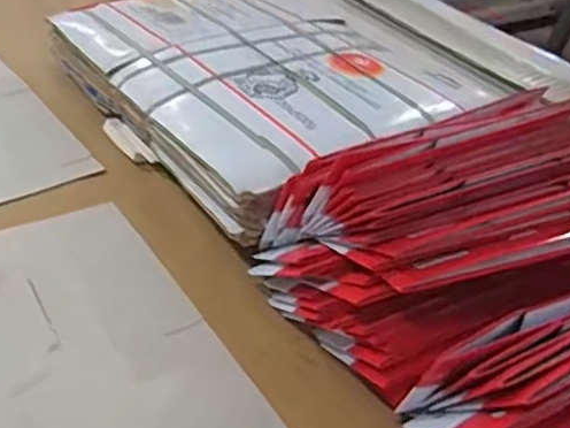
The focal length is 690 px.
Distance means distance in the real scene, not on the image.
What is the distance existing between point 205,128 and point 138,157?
0.431 feet

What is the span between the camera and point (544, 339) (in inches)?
25.80

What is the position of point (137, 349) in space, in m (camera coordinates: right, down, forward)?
(-0.143, 0.131, 0.661)

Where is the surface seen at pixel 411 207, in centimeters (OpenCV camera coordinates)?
(11.5, -0.6, 68.0)

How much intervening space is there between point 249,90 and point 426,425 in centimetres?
45.3

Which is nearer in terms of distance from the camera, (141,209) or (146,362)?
(146,362)

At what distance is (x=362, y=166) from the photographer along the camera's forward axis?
66.5cm

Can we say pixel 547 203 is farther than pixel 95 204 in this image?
No

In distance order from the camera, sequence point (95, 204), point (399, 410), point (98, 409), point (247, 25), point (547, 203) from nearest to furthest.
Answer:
point (98, 409)
point (399, 410)
point (547, 203)
point (95, 204)
point (247, 25)

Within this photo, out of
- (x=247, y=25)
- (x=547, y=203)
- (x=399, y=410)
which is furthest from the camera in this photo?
(x=247, y=25)

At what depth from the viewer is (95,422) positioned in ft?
1.938

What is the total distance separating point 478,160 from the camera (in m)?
0.733

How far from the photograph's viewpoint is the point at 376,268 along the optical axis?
25.88 inches

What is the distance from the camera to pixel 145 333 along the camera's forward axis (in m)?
0.681

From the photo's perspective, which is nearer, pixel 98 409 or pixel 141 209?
pixel 98 409

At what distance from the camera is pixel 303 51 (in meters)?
1.007

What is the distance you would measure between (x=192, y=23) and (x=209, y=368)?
0.563 meters

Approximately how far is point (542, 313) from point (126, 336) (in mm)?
384

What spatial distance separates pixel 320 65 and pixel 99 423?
0.585 meters

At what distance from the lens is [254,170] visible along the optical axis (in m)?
0.766

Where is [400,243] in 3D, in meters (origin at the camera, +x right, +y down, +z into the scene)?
(0.102, 0.026, 0.662)

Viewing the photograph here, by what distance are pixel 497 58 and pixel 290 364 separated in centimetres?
94.3

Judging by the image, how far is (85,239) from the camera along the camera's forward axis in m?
0.770
